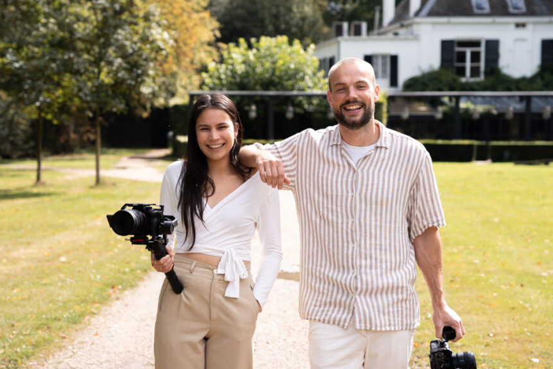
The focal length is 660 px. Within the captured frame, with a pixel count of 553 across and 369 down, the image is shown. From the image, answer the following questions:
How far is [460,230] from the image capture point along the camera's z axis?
42.9 ft

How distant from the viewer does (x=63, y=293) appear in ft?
27.9

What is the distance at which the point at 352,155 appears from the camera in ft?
11.0

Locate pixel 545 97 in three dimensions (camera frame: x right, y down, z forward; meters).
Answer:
(15.20, -4.94, 37.30)

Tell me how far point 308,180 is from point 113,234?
10.2m

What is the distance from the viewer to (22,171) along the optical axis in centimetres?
2612

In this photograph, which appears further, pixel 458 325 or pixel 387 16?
pixel 387 16

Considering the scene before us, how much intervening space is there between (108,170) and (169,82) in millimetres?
10821

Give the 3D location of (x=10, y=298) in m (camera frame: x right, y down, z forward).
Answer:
(-3.32, 1.42, 8.33)

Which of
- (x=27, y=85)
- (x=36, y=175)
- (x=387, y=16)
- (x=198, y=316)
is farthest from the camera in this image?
(x=387, y=16)

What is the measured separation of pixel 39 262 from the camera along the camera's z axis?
1056cm

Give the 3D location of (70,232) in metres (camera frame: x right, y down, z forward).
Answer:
(-4.12, 0.95, 13.36)

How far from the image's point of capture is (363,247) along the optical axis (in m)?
3.24

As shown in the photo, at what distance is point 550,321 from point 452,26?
33.1 meters

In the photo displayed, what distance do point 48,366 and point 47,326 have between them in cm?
117

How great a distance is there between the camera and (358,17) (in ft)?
179

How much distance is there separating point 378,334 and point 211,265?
2.92ft

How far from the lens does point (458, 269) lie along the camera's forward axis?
985 cm

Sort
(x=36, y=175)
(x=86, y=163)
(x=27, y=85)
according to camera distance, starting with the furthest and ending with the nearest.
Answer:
(x=86, y=163) > (x=36, y=175) > (x=27, y=85)

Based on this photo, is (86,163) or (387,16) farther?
(387,16)

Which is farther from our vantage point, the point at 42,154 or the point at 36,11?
the point at 42,154

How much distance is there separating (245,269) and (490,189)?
55.0 feet

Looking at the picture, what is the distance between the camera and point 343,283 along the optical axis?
128 inches
